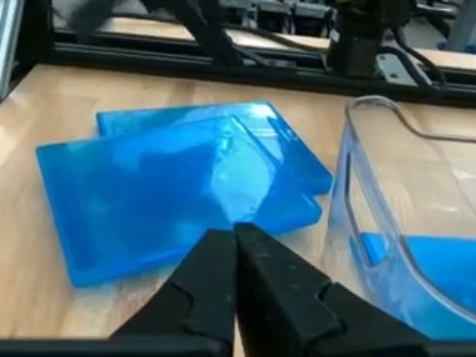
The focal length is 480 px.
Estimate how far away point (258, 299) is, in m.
0.082
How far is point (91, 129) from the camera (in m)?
0.436
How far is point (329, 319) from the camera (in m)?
0.063
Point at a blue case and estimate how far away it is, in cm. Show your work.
Position in the image: (151, 185)
Endpoints: (53, 219), (276, 160)
Span in pixels = sqrt((276 - 53)^2 + (219 - 160)^2) = 231 px
Actual span ≈ 18.0 cm
Depth = focal length * actual span / span in pixels = 480 * 18.0 / 231 = 37.4 cm
